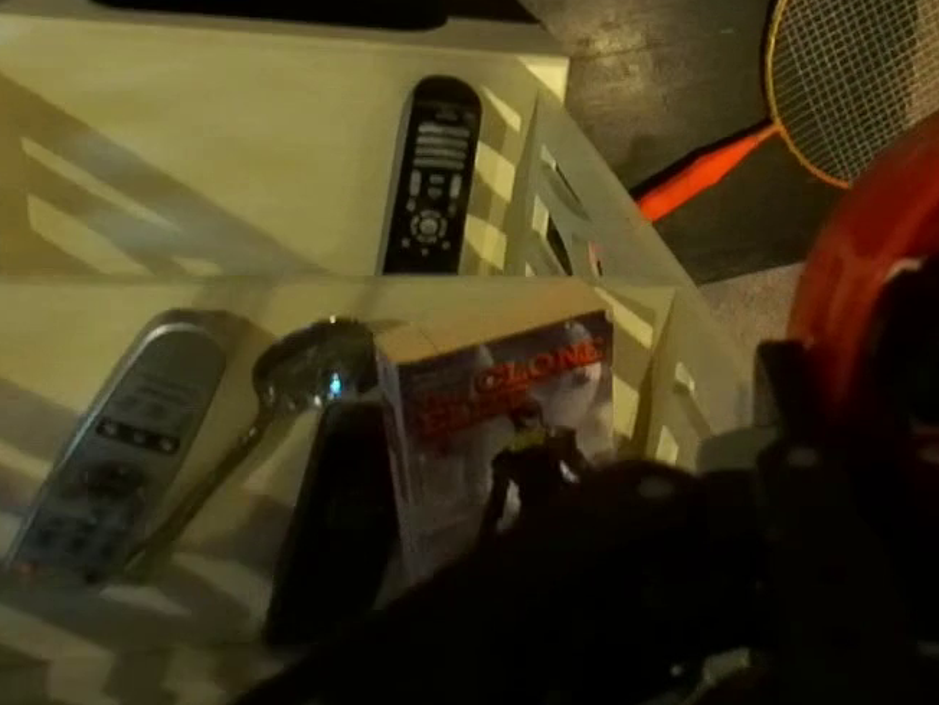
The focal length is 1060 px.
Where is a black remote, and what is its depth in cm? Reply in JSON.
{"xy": [434, 179], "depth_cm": 78.4}
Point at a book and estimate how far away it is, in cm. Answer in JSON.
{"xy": [503, 404], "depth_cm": 49.5}
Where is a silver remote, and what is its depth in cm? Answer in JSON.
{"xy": [130, 446], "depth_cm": 47.1}
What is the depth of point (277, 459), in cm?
51.2
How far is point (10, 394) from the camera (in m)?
0.465
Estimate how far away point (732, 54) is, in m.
0.961
